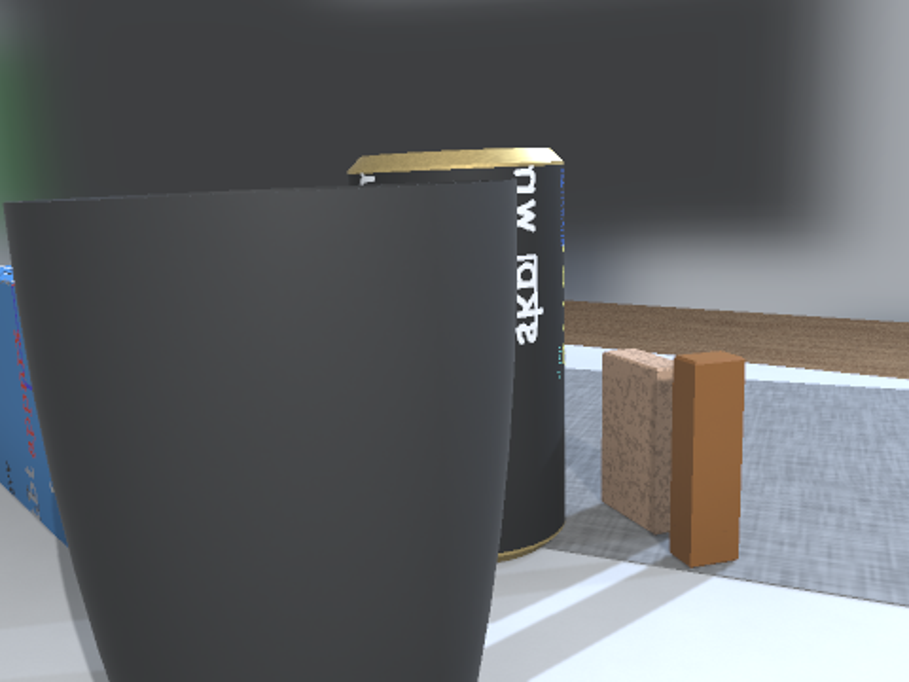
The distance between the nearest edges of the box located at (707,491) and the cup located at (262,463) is 82 mm.
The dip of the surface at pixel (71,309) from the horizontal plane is 89°.
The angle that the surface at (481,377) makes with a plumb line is 3°.
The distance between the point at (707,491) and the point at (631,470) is 37 mm.
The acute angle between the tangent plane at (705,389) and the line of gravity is 0°.
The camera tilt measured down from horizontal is 11°.
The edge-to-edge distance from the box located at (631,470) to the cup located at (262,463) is 95 mm.
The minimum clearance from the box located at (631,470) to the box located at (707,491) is 13 mm.
